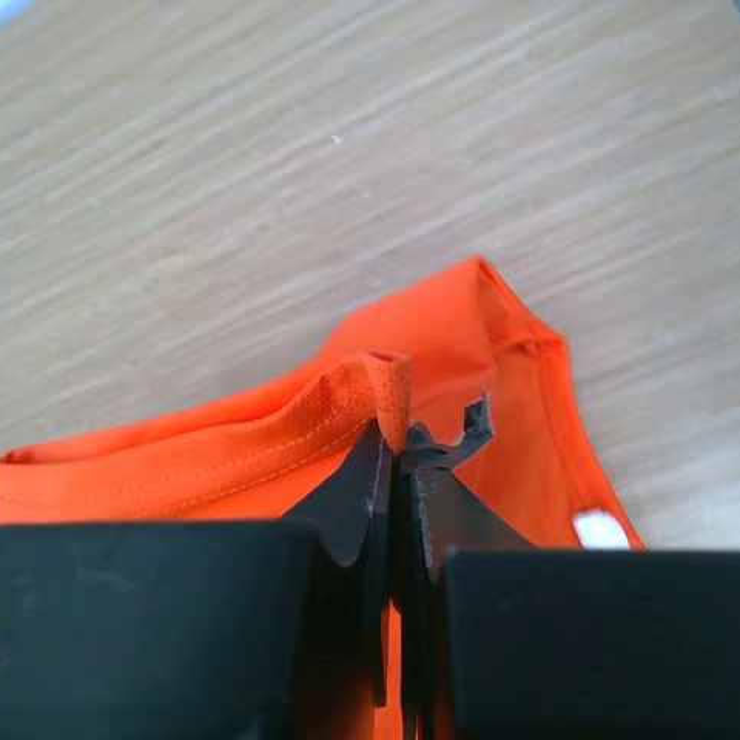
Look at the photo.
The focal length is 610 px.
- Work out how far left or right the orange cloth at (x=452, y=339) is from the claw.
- right by 0.02 m
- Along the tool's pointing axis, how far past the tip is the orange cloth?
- roughly 0.09 m
